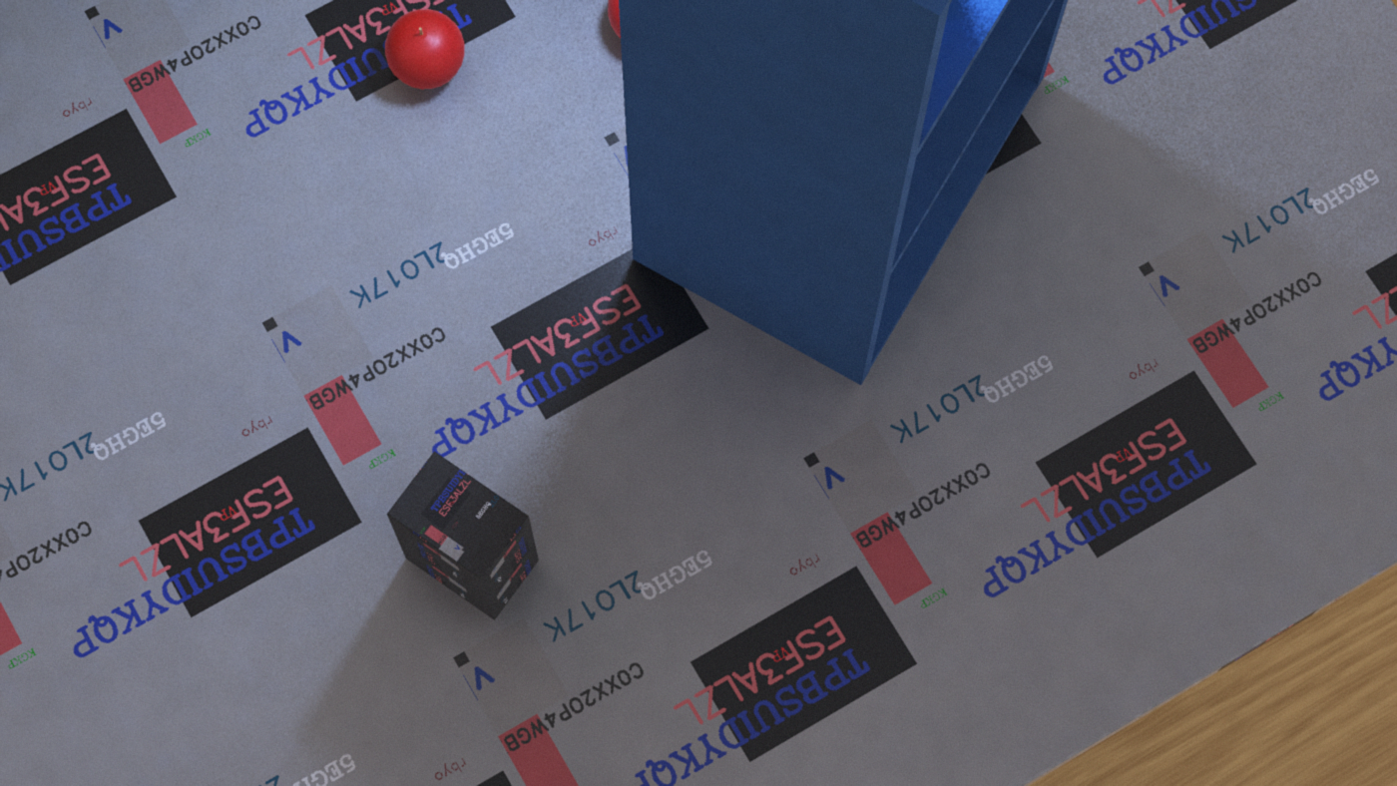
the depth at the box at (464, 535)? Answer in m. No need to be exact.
Approximately 2.1 m.

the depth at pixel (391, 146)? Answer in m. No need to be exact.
Approximately 2.3 m.

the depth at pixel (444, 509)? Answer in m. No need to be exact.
Approximately 2.1 m.

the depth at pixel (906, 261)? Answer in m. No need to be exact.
Approximately 2.3 m.

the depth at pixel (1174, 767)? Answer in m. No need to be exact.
Approximately 3.0 m.

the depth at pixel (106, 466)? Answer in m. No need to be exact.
Approximately 2.2 m.

